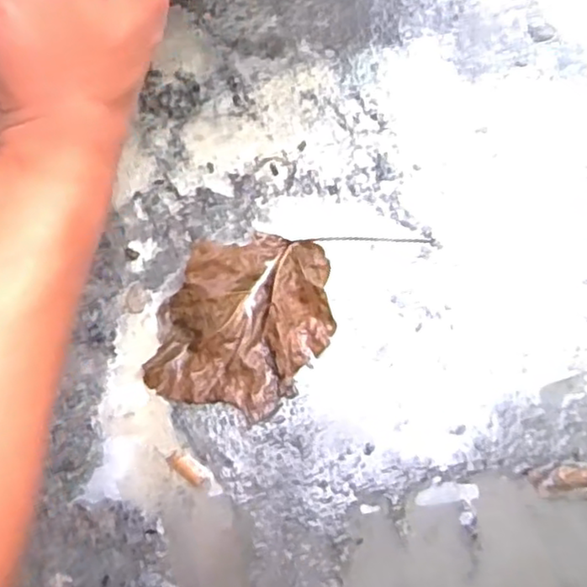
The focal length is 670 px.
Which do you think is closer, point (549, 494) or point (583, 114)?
point (549, 494)

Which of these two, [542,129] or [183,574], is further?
[542,129]

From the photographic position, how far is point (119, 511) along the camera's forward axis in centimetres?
51.3

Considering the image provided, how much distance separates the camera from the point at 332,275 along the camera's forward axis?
1.856 ft

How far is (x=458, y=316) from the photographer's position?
22.04 inches

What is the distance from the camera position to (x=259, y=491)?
515 millimetres

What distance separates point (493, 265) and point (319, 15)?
0.928 ft

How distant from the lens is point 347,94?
2.006 ft

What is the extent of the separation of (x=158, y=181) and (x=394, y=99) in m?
0.224

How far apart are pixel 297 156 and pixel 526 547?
0.366 m

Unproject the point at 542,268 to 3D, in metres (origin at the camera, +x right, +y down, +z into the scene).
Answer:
(0.211, -0.021, 0.575)

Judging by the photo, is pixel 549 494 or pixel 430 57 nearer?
pixel 549 494

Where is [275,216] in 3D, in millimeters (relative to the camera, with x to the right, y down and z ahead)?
(-16, -66, 579)

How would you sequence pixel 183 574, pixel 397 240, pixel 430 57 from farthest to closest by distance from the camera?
1. pixel 430 57
2. pixel 397 240
3. pixel 183 574

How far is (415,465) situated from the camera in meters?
0.523

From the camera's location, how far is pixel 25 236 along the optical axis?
0.245 m

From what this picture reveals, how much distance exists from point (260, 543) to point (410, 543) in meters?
0.114

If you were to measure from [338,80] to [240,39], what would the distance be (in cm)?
10.0

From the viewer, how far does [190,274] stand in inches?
21.01

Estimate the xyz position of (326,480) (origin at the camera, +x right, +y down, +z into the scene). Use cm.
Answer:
(2.6, 14.5, 51.7)

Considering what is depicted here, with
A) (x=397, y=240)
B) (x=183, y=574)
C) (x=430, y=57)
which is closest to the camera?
(x=183, y=574)

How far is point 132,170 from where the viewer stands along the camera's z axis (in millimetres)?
594

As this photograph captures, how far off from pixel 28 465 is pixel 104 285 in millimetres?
331
